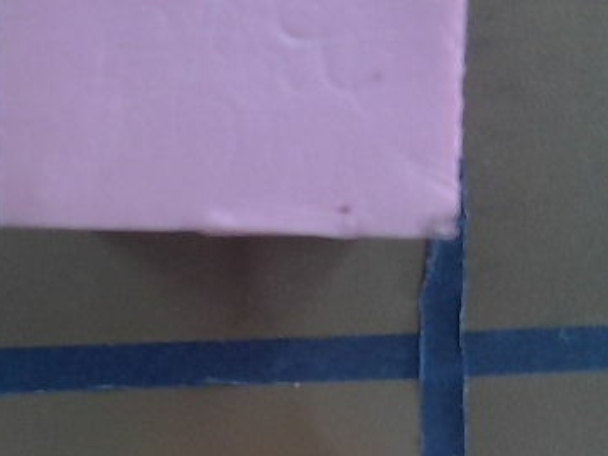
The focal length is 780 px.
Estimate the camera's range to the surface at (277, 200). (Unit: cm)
10.7 cm
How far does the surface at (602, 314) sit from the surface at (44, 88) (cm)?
12.8 cm
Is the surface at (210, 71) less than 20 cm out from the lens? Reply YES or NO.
YES
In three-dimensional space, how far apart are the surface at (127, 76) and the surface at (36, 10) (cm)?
1.5 cm
